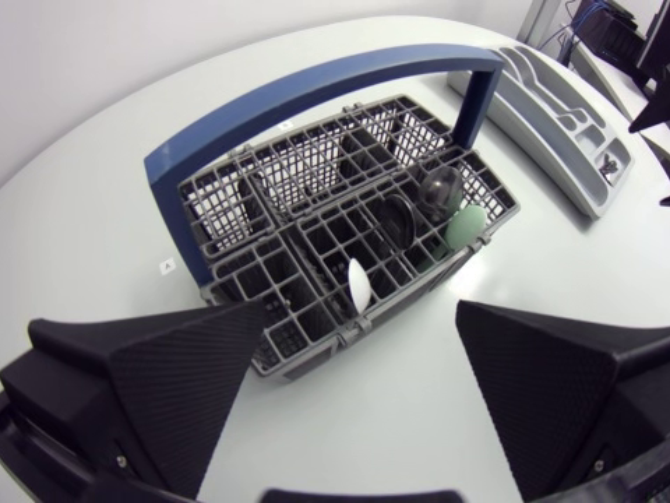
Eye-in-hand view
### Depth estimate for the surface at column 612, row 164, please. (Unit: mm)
410 mm

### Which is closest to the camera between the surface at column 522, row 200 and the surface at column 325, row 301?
The surface at column 325, row 301

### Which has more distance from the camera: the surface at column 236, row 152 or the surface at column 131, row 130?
The surface at column 131, row 130

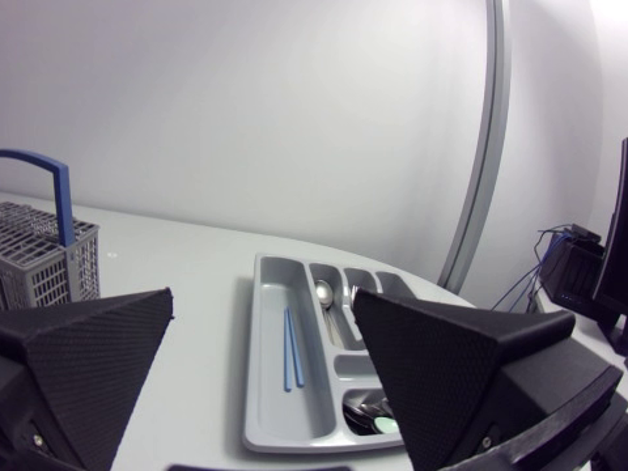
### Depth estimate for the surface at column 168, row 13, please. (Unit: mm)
554 mm

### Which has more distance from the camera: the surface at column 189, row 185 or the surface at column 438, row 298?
The surface at column 189, row 185

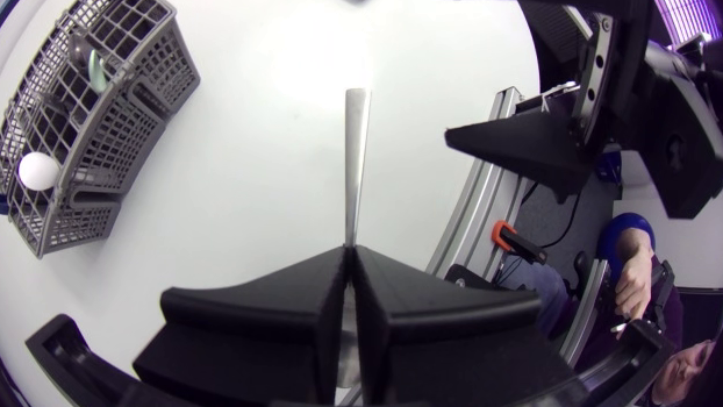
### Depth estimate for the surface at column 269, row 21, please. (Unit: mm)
243 mm

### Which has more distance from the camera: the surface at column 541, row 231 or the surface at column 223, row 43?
The surface at column 541, row 231

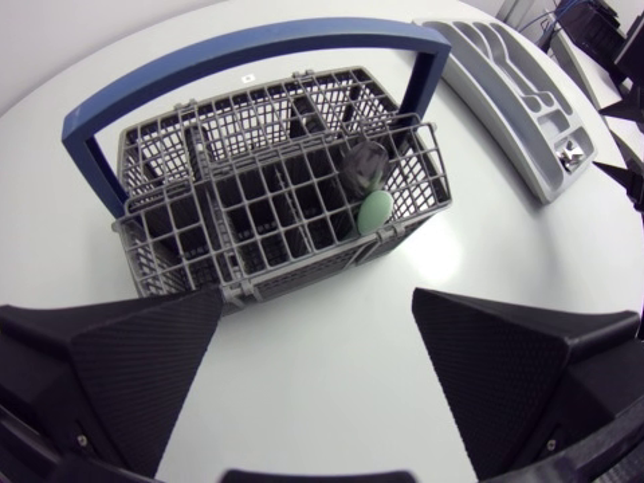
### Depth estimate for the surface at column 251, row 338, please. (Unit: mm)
270 mm

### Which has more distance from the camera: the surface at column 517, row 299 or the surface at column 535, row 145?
The surface at column 535, row 145

